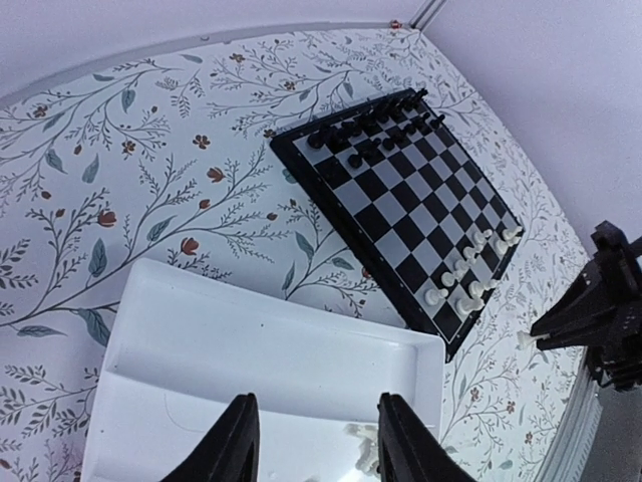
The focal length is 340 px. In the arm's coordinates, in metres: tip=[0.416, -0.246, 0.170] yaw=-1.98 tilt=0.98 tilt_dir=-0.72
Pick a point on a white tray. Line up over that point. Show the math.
White tray: pixel (197, 341)
Where the gripper would land: (227, 397)
Error right in the image ≈ -0.026 m
Error up in the image ≈ 0.039 m
Image right, in the arm's axes = (cos(yaw), sin(yaw)) = (cos(-1.98), sin(-1.98)) = (-0.398, -0.917)
Image up, in the arm's axes = (-sin(yaw), cos(yaw)) = (0.917, -0.398)
Move = error right · image right + error up · image up = -0.026 · (-0.398, -0.917) + 0.039 · (0.917, -0.398) = (0.046, 0.008) m
Goal = tip + move = (0.416, -0.246) + (0.046, 0.008) = (0.462, -0.238) m
Distance to move = √(0.046² + 0.008²) = 0.047 m
Already lined up (within 0.02 m)? 0.047 ≥ 0.02, so no
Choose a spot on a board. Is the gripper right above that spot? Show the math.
Board: pixel (406, 210)
Where the gripper would land: (227, 397)
Error right in the image ≈ 0.170 m
Error up in the image ≈ 0.190 m
Image right, in the arm's axes = (cos(yaw), sin(yaw)) = (cos(-1.98), sin(-1.98)) = (-0.398, -0.917)
Image up, in the arm's axes = (-sin(yaw), cos(yaw)) = (0.917, -0.398)
Move = error right · image right + error up · image up = 0.170 · (-0.398, -0.917) + 0.190 · (0.917, -0.398) = (0.107, -0.232) m
Goal = tip + move = (0.416, -0.246) + (0.107, -0.232) = (0.523, -0.478) m
Distance to move = √(0.107² + (-0.232)²) = 0.255 m
Lined up (within 0.02 m)? 0.255 ≥ 0.02, so no
